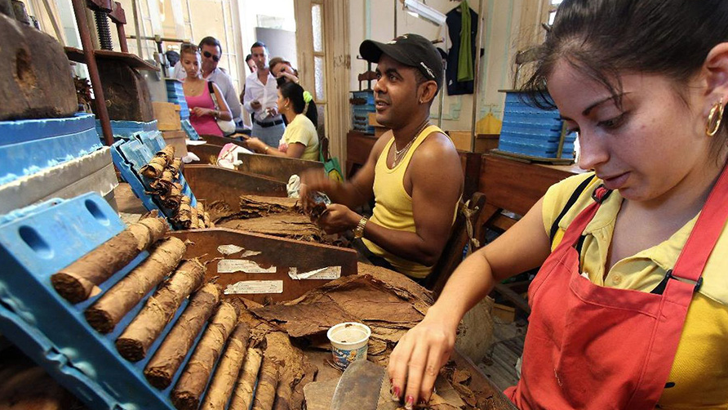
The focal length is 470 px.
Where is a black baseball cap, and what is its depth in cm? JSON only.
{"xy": [407, 55], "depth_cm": 142.1}
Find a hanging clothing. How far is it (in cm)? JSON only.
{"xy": [459, 46], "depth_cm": 341.6}
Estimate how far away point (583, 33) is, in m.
0.77
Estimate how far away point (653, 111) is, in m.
0.74
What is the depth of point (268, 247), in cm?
119.1
